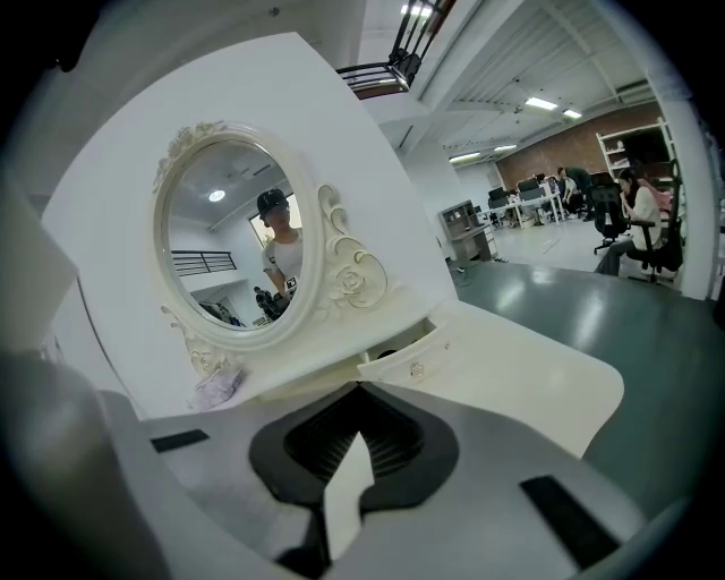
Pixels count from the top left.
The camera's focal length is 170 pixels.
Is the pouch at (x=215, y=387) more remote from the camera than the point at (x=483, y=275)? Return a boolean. false
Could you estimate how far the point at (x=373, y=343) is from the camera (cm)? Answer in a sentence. The range from the camera to the point at (x=373, y=343) is 30.2 cm.
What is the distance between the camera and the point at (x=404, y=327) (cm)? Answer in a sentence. The depth of the point at (x=404, y=327) is 29.8 cm.
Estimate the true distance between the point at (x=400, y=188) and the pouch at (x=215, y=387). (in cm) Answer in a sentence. The distance separating the point at (x=400, y=188) and the pouch at (x=215, y=387) is roughly 69.3 cm.
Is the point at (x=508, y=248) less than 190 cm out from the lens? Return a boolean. false
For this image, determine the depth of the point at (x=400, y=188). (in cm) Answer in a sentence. The estimated depth of the point at (x=400, y=188) from the camera is 41.0 cm.
